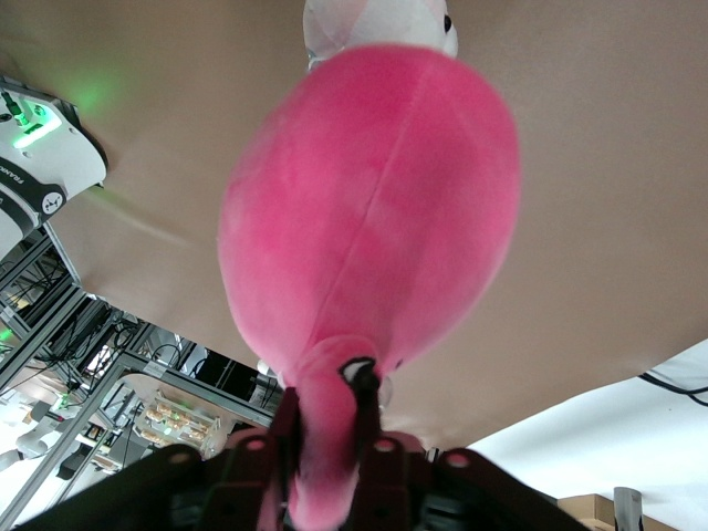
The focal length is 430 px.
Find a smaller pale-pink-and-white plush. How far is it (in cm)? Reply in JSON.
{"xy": [376, 23], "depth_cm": 24.1}
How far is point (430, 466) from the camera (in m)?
0.115
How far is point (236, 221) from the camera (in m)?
0.179
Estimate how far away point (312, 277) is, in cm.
15.9
